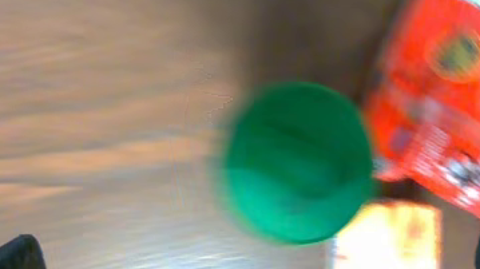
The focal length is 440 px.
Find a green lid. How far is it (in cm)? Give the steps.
Position in the image: (300, 186)
Opposite edges: (298, 83), (298, 242)
Span in the image = 242 - 83 = 159 px
True span ~ 6.4 cm
Depth = focal length * true span / span in the image = 440 * 6.4 / 159 = 17.7 cm
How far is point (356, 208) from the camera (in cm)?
17.2
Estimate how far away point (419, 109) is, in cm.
22.5
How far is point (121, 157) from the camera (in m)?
0.264
